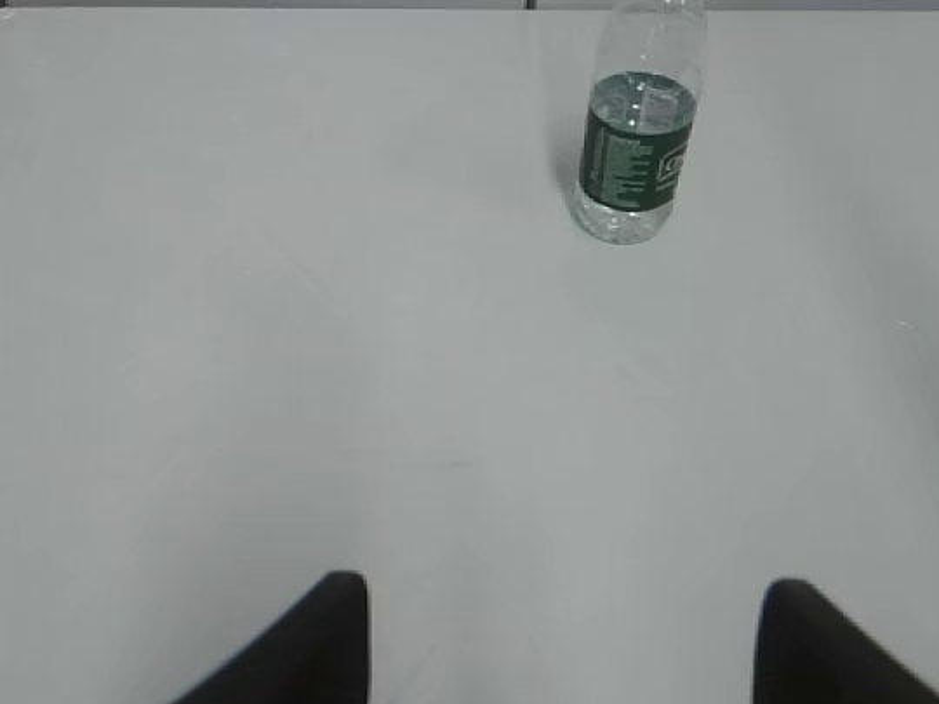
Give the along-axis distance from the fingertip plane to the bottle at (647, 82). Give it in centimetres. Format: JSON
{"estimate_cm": 35.9}
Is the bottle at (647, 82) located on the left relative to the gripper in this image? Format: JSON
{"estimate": false}
